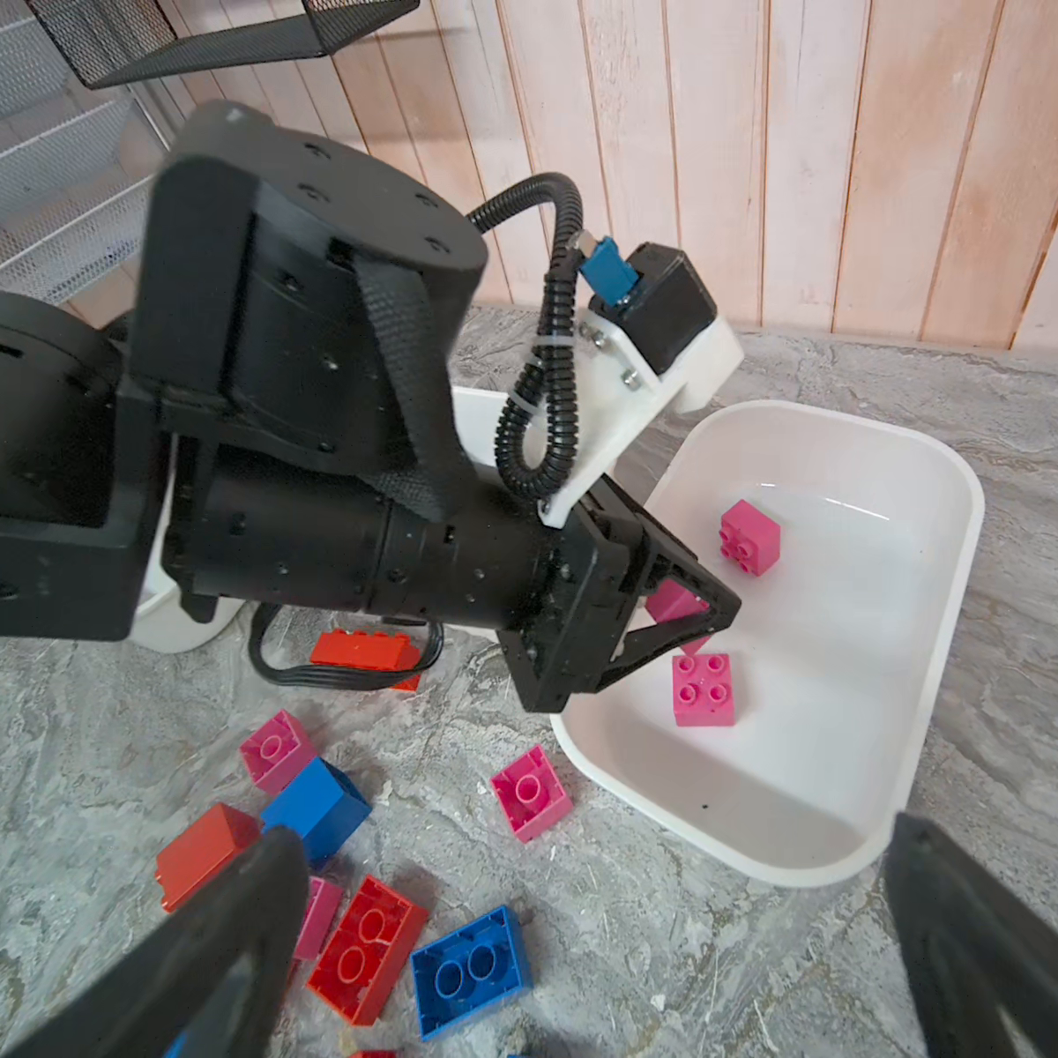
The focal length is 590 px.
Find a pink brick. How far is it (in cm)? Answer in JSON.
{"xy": [748, 526], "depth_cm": 36.4}
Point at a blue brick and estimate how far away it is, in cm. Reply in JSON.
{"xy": [472, 967], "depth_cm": 26.9}
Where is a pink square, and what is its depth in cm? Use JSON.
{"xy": [531, 791], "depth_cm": 31.7}
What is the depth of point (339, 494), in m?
0.171
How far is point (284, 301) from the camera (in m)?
0.126
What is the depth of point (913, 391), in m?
0.446
